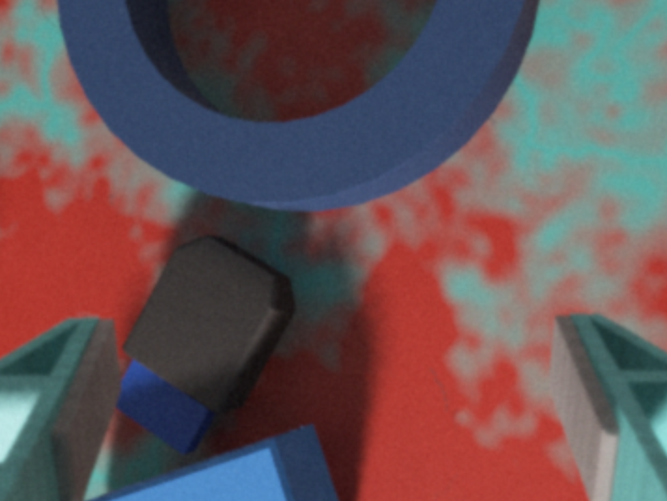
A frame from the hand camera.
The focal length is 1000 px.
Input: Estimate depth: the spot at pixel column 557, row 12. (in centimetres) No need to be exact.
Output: around 22 cm
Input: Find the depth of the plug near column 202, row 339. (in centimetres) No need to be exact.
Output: around 23 cm
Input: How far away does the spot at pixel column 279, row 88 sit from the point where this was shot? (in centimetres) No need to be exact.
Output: around 24 cm
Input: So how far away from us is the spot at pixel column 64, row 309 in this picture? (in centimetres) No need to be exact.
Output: around 26 cm
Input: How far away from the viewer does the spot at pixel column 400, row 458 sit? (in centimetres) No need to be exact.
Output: around 23 cm
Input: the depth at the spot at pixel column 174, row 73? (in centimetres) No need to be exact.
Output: around 24 cm
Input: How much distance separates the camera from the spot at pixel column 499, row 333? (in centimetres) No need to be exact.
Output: around 22 cm
